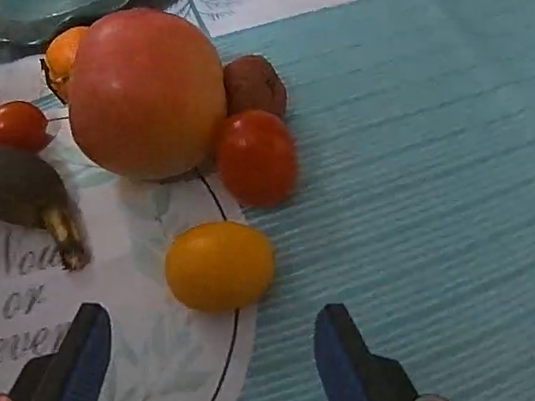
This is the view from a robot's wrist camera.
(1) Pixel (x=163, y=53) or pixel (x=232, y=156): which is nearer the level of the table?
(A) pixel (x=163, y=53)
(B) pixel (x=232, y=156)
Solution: (B) pixel (x=232, y=156)
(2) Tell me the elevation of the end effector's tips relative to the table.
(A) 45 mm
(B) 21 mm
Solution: (A) 45 mm
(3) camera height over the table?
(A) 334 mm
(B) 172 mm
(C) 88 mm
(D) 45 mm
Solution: (B) 172 mm
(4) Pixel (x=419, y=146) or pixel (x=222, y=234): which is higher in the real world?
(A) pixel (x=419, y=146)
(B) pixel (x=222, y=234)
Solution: (B) pixel (x=222, y=234)
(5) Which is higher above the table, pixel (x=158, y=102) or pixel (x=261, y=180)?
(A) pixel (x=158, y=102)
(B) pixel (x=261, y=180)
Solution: (A) pixel (x=158, y=102)
